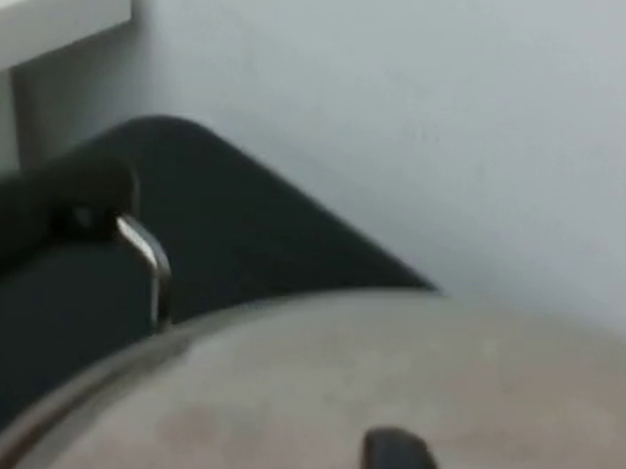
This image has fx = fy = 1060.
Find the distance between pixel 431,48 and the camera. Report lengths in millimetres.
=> It's roughly 390 mm from the lens.
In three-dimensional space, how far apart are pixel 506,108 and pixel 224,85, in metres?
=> Estimated: 0.150 m.
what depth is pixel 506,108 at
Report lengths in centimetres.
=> Estimated at 37.9 cm.
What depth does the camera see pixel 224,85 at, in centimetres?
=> That's 48.0 cm.
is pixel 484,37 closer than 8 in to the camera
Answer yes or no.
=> no
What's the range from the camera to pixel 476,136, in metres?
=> 0.394 m from the camera.
